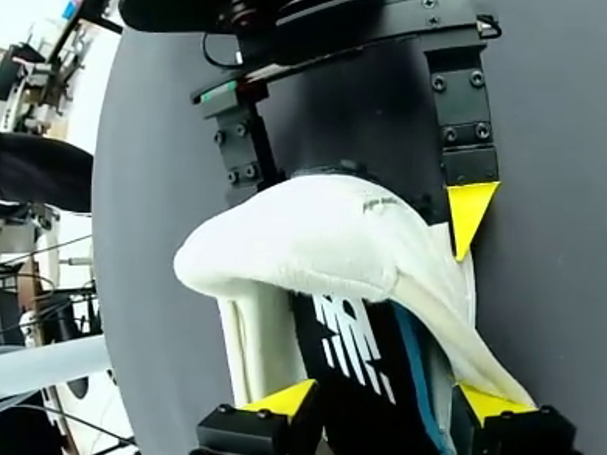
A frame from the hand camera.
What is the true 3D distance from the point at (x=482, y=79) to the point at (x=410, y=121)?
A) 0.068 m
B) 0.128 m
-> A)
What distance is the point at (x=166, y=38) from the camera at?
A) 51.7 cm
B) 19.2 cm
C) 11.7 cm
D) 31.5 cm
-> D)
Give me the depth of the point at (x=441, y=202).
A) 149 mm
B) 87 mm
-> A)
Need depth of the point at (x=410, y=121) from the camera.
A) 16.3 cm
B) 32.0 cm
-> A)
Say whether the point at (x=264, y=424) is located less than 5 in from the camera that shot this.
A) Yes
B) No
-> A)
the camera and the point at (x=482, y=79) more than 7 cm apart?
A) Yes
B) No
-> A)
